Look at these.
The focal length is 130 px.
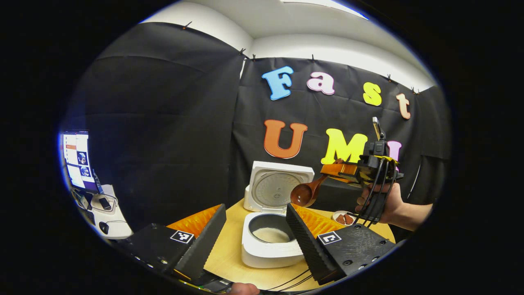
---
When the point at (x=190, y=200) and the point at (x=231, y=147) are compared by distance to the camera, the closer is the point at (x=190, y=200).
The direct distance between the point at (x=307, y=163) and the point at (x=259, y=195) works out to 0.529 metres.
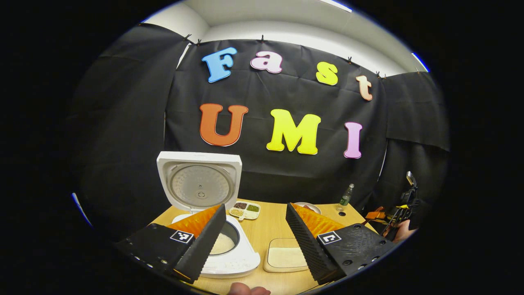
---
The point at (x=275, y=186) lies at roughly 0.807 metres from the camera.
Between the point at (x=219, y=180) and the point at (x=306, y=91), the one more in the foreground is the point at (x=219, y=180).
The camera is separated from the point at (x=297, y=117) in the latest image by 0.780 metres.
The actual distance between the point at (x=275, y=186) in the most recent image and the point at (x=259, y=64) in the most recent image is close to 0.932 metres.
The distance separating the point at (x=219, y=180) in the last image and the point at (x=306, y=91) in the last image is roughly 0.786 metres.
